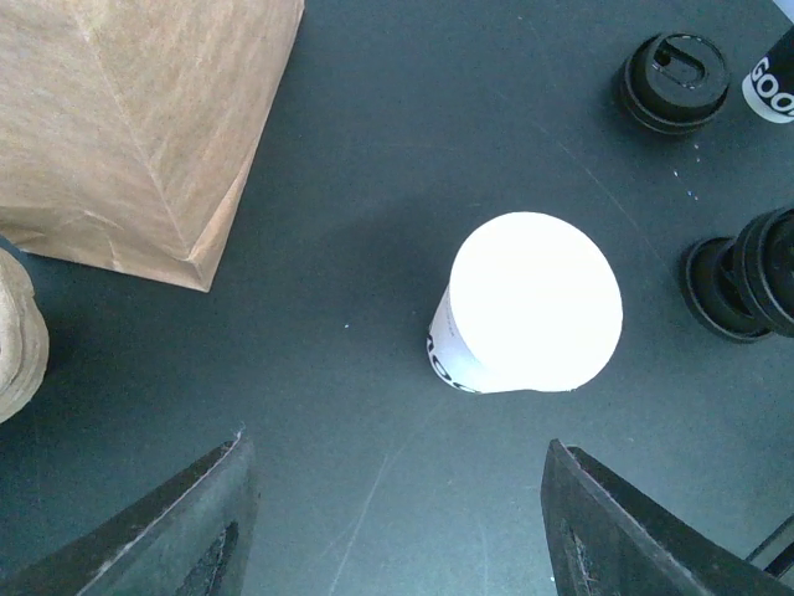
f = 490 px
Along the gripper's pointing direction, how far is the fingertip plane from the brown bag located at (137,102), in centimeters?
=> around 9.7 centimeters
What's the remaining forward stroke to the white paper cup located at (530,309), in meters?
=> around 0.132 meters
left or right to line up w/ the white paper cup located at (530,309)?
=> right
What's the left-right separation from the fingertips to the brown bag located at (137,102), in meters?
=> left by 0.087 meters
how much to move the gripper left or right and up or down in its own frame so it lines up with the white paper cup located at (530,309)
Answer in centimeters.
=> right by 5.9 centimeters and down by 3.0 centimeters
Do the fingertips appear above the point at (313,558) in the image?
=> yes
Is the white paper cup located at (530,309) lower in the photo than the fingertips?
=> no
